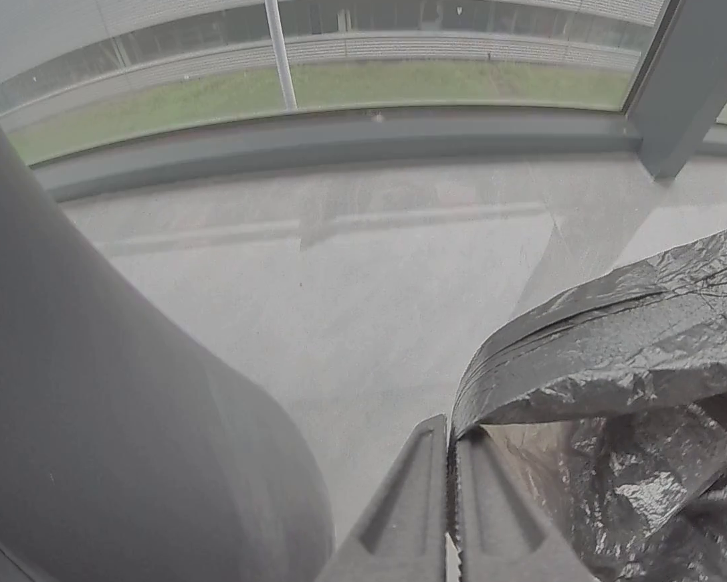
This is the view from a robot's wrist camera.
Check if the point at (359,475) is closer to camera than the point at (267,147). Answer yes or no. yes
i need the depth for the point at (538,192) 483 mm
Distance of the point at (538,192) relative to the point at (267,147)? 433 mm
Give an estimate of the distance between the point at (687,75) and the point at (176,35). 810 mm
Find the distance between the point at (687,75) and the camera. 332 mm
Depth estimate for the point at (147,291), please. 461 mm
